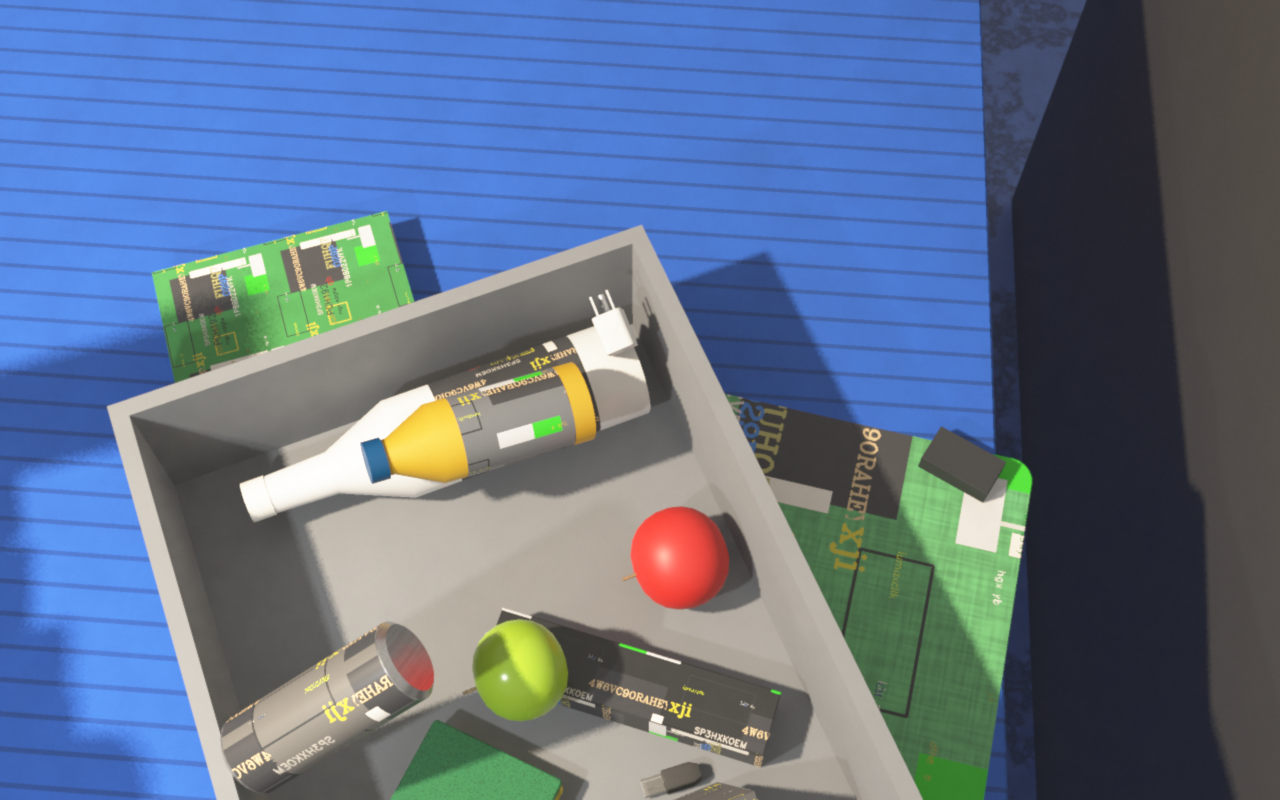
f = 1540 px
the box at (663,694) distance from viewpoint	1058 mm.
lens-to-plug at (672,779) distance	1051 mm.
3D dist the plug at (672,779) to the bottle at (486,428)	271 mm.
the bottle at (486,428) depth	1050 mm.
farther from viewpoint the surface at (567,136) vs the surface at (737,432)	The surface at (567,136).
